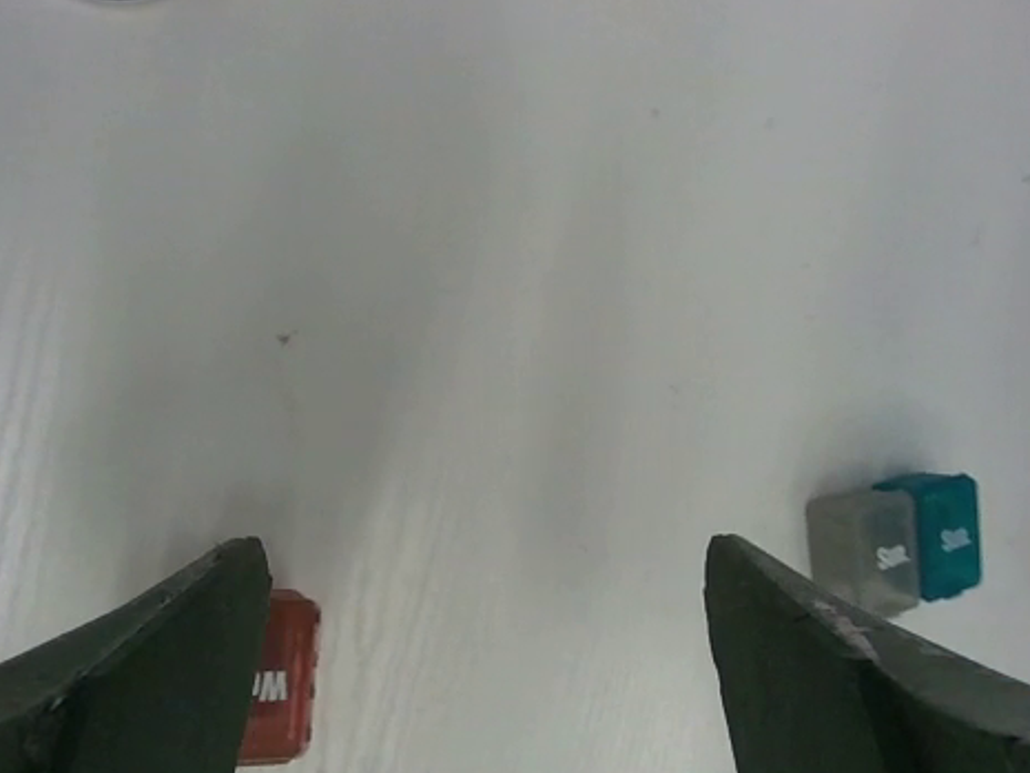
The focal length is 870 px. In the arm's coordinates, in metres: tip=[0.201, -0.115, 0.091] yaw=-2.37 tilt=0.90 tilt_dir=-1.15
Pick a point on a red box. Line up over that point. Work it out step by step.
Red box: pixel (284, 683)
Where the gripper would land: (359, 506)
Offset right in the image: about -0.024 m
Offset up in the image: about -0.037 m
Image right, in the arm's axes = (cos(yaw), sin(yaw)) = (cos(-2.37), sin(-2.37)) = (-0.717, -0.697)
Image up, in the arm's axes = (-sin(yaw), cos(yaw)) = (0.697, -0.717)
Move = offset right * image right + offset up * image up = -0.024 * (-0.717, -0.697) + (-0.037) * (0.697, -0.717) = (-0.009, 0.043) m
Goal = tip + move = (0.201, -0.115) + (-0.009, 0.043) = (0.192, -0.072) m
Length of the move = sqrt((-0.009)^2 + 0.043^2) = 0.044 m
Already lined up (within 0.02 m)? 0.044 >= 0.02, so no
